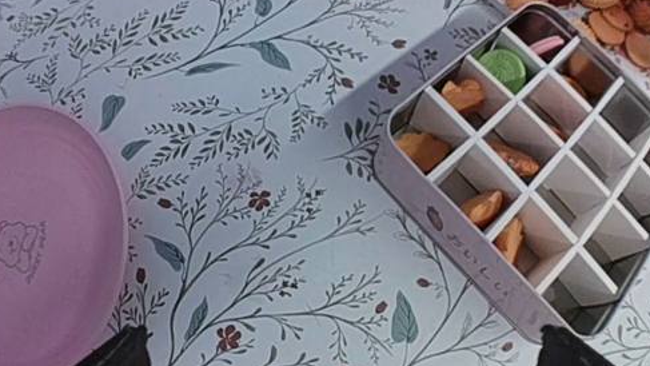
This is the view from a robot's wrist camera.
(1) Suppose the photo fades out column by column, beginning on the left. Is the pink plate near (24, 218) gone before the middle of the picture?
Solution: yes
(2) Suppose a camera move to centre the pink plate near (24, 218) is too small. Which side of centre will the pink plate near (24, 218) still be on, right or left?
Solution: left
